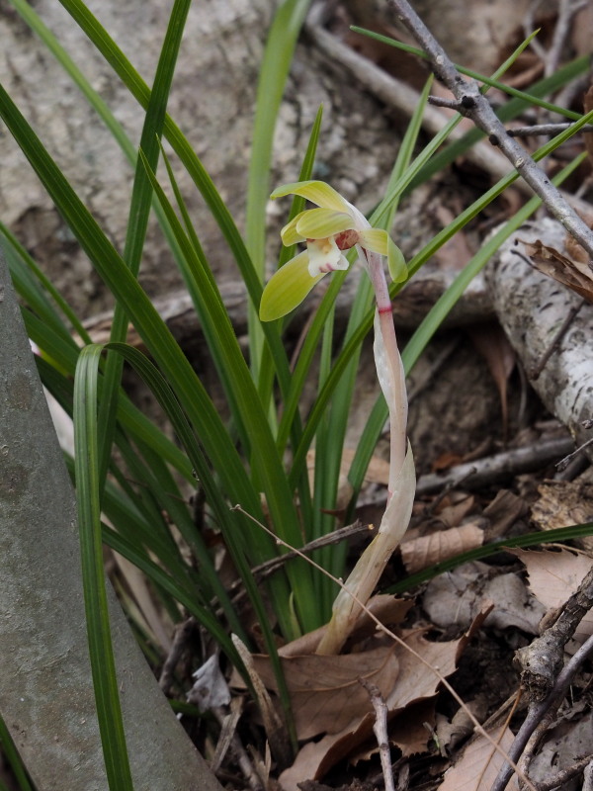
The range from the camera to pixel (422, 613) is 48.2 centimetres.
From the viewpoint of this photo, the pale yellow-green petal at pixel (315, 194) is 36.2 centimetres away.
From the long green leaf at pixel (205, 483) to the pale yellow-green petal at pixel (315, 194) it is 11.9 centimetres.
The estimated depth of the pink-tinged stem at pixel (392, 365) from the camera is 38.0 centimetres.
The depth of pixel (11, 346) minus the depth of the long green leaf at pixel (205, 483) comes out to -5.6 centimetres.
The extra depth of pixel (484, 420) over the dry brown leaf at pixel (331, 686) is 20.0 centimetres.
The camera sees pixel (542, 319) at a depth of 51.1 centimetres.
